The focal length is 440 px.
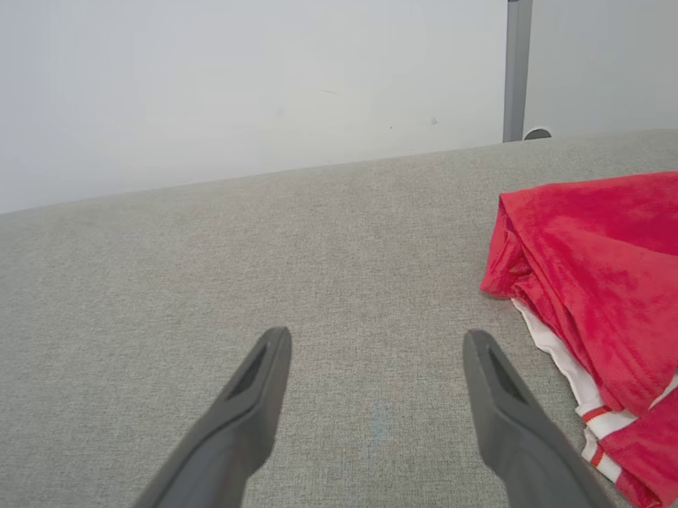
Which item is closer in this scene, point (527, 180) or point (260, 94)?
point (527, 180)

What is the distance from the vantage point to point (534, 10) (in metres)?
0.622

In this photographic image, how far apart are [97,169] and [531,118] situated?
0.733 meters

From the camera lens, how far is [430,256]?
32.1 cm

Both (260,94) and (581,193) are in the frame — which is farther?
(260,94)

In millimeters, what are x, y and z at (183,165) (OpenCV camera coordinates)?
(-253, -144, 734)

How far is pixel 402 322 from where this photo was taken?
27.9 cm

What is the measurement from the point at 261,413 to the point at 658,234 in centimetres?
26.2

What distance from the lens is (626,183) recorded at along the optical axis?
0.843ft

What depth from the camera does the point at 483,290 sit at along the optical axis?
275 millimetres

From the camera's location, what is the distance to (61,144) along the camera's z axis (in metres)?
0.726

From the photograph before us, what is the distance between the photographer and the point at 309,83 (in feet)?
2.091

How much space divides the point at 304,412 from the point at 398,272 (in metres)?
0.119

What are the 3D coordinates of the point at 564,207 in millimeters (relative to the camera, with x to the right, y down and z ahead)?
(146, -30, 272)

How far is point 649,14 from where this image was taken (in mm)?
607

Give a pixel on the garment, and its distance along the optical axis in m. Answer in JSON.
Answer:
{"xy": [673, 276], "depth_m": 0.212}

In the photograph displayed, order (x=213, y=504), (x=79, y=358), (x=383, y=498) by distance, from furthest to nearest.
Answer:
(x=79, y=358)
(x=383, y=498)
(x=213, y=504)

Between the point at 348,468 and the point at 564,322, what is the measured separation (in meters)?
0.143
